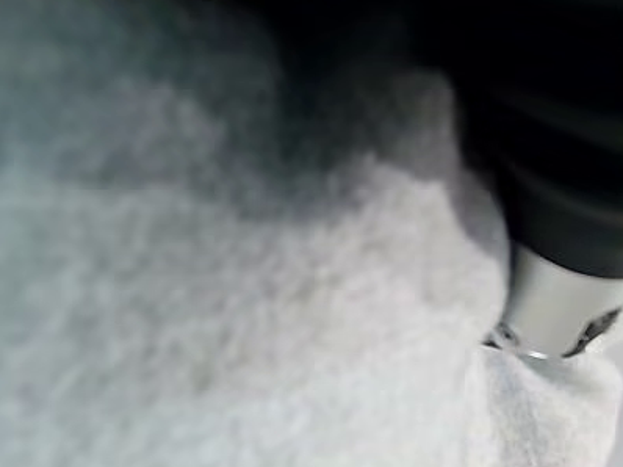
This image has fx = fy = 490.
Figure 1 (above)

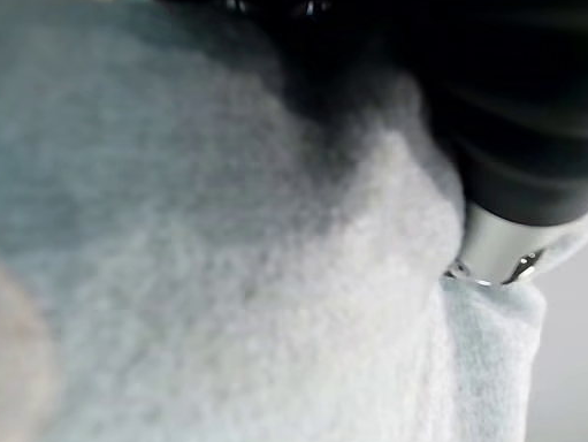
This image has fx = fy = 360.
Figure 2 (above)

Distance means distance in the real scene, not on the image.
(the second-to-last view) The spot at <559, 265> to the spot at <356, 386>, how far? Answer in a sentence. A straight line from the spot at <559, 265> to the spot at <356, 386> would be 0.039 metres long.
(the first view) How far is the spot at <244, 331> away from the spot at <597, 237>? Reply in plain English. Straight-line distance, the spot at <244, 331> to the spot at <597, 237>: 0.054 metres.
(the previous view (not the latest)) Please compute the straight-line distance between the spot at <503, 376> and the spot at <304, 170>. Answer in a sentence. The segment joining the spot at <503, 376> and the spot at <304, 170> has a length of 0.074 metres.
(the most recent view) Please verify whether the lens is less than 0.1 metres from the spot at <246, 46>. Yes.
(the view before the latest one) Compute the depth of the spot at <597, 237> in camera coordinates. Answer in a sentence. From where the picture was taken, the spot at <597, 237> is about 0.073 metres away.
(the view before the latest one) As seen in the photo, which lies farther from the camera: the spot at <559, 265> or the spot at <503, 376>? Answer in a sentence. Of the spot at <559, 265> and the spot at <503, 376>, the camera is farther from the spot at <503, 376>.
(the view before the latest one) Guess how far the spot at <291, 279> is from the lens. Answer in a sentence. The spot at <291, 279> appears at a camera distance of 0.065 metres.
